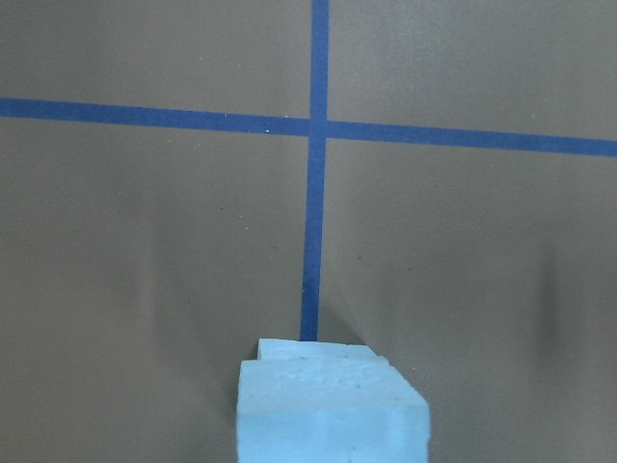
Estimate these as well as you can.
Input: In this picture, how far from the camera is the spot at pixel [408, 353] in centimeters?
Output: about 26 centimetres
Input: How far is the spot at pixel [2, 297] to the spot at pixel [408, 353] in centimeters?
Output: about 22 centimetres
Input: How far into the scene is the spot at pixel [222, 190], counting from the camera in centimeters?
Output: about 25 centimetres
Input: Camera distance of the spot at pixel [613, 375] in centimeters?
Output: about 28 centimetres
Input: Find the depth of the spot at pixel [232, 214]. [centimeters]
Output: about 25 centimetres
Input: Let me know the depth of the spot at pixel [11, 120]. [centimeters]
Output: about 24 centimetres
Input: Estimate depth: the spot at pixel [2, 297]. [centimeters]
Output: about 23 centimetres
Input: From where this photo was taken, how far away is the spot at pixel [260, 74] in centimeters?
Output: about 25 centimetres
